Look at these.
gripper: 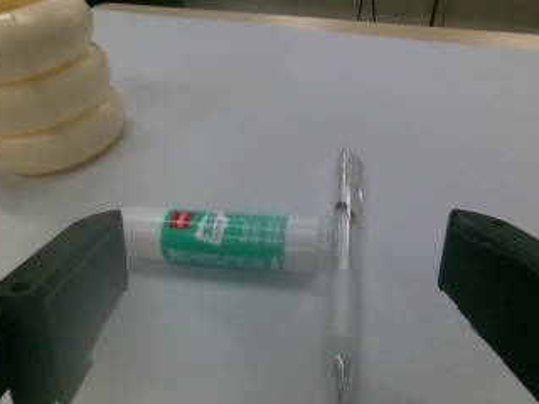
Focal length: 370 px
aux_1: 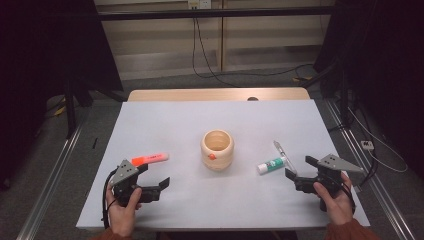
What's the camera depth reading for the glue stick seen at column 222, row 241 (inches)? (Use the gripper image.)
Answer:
6.3 inches.
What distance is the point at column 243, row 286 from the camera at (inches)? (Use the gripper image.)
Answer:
6.6 inches.
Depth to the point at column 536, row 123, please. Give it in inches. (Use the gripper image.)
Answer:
9.6 inches.
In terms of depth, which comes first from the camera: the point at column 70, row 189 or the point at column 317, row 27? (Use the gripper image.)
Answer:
The point at column 70, row 189.
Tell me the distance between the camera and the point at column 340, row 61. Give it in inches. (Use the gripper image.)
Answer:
13.3 inches.
